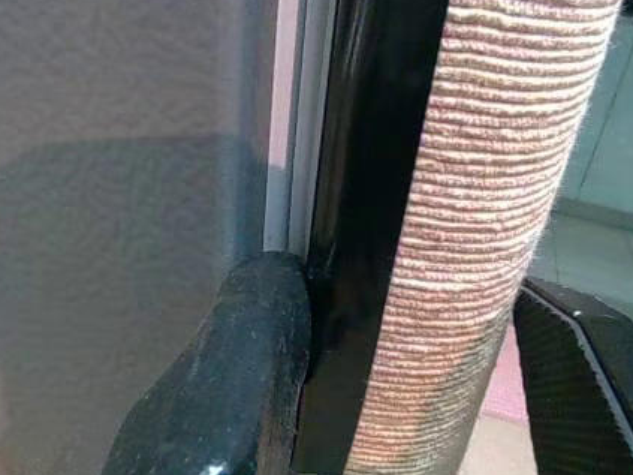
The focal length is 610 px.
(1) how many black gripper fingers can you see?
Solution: there are two gripper fingers in view.
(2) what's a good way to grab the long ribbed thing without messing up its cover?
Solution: grip firmly around it, don't twist the fabric
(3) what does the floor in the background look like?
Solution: pale tiles, with something pink on them
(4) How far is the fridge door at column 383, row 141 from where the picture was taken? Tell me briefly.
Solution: Around 7.2 cm.
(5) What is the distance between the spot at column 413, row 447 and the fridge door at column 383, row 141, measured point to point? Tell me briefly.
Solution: Around 5.8 cm, point to point.
